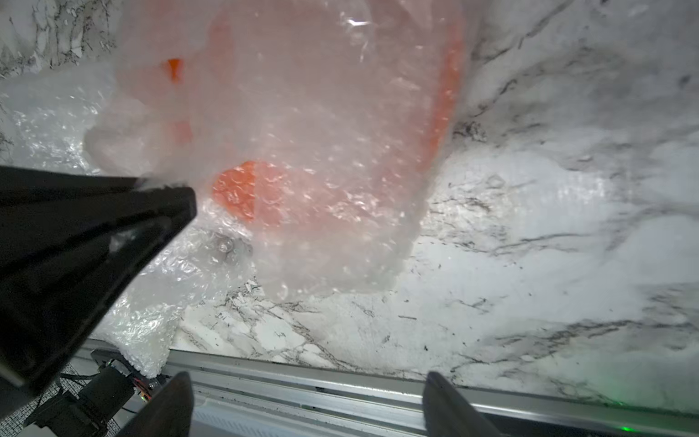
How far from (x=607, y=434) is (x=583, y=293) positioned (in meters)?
0.090

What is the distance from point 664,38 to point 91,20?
313 mm

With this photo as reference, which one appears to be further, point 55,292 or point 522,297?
point 522,297

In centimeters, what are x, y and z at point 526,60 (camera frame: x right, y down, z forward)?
(6.9, -5.9, 13.4)

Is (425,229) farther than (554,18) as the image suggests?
Yes

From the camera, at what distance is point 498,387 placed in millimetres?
212

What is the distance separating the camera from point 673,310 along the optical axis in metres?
0.158

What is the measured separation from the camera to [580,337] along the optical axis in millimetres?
178

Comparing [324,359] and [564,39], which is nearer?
[564,39]

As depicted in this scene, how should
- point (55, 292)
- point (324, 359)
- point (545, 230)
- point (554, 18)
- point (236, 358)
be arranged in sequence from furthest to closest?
1. point (236, 358)
2. point (324, 359)
3. point (545, 230)
4. point (554, 18)
5. point (55, 292)

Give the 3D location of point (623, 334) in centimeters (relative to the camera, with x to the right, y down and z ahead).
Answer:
(13.2, 5.3, 17.0)

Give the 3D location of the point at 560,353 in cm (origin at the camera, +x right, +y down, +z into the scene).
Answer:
(11.4, 6.9, 18.6)

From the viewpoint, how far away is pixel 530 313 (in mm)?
182

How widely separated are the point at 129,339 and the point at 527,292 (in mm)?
332

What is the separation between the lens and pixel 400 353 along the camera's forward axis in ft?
0.752

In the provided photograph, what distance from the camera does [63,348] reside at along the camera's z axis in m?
0.076

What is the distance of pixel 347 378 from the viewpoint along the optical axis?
263 millimetres

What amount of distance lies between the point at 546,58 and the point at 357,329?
18.5cm

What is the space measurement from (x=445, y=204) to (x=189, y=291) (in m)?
0.183

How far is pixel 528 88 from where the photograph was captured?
0.452ft

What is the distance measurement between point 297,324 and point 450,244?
14.6 cm

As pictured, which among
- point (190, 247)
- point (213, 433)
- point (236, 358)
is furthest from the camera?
point (213, 433)

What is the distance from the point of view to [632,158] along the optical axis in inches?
5.43
